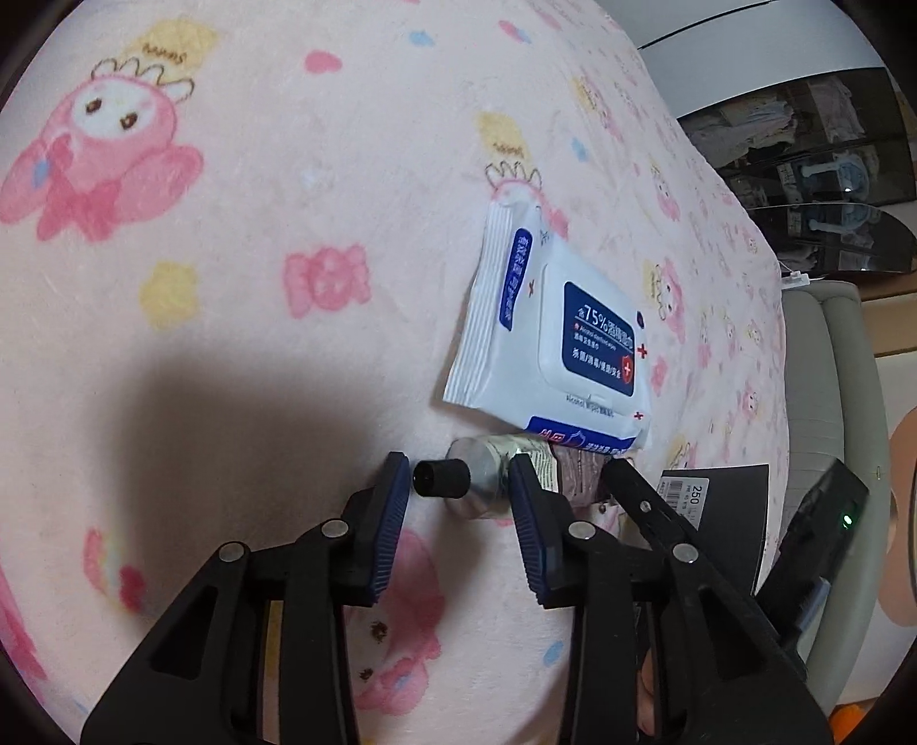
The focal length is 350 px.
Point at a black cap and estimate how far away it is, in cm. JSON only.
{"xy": [459, 479], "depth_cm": 10.8}
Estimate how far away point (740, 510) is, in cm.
19.4
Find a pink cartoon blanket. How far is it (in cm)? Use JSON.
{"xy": [230, 201], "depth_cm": 7.7}
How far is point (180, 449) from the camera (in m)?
0.067
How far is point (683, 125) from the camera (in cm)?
112.0
